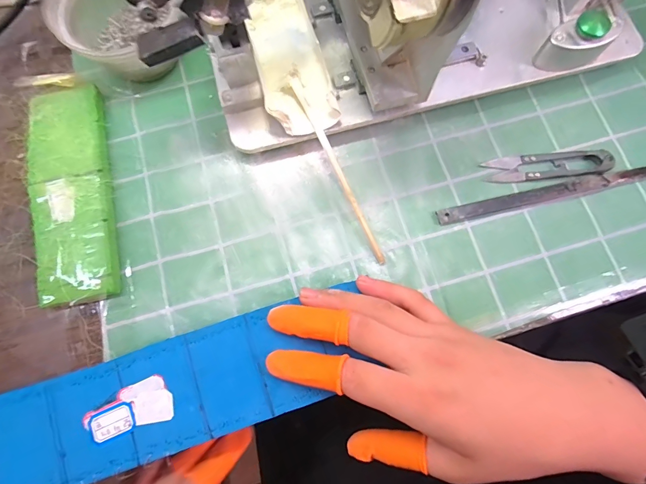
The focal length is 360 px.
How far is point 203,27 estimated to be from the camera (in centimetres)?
20.6

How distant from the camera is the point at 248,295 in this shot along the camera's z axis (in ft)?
0.884

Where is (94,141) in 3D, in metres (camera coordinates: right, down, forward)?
(-0.183, -0.080, 0.288)

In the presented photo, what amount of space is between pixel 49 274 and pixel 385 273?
0.805ft

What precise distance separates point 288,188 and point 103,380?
0.603ft

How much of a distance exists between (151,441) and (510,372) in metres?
0.220

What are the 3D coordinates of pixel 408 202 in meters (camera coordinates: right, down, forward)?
(0.068, -0.032, 0.288)

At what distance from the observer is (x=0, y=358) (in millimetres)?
258

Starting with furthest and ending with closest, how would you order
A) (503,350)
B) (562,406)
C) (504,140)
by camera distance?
(504,140), (503,350), (562,406)

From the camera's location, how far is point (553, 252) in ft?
0.909

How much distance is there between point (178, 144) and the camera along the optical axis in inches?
11.89

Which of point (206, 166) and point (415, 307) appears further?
point (206, 166)

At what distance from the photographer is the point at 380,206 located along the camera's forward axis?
0.286 m

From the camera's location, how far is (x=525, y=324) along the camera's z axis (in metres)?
0.264

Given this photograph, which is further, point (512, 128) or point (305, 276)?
point (512, 128)

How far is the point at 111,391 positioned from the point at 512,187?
1.069ft

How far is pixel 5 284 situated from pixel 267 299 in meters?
0.201

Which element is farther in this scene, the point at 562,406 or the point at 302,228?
the point at 302,228

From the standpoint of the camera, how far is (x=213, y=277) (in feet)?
0.895

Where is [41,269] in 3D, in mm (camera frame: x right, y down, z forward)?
(-205, 20, 262)

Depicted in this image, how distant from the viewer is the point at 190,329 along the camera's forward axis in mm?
265

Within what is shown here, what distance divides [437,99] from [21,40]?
37.7cm

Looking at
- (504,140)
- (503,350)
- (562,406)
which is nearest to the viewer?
(562,406)
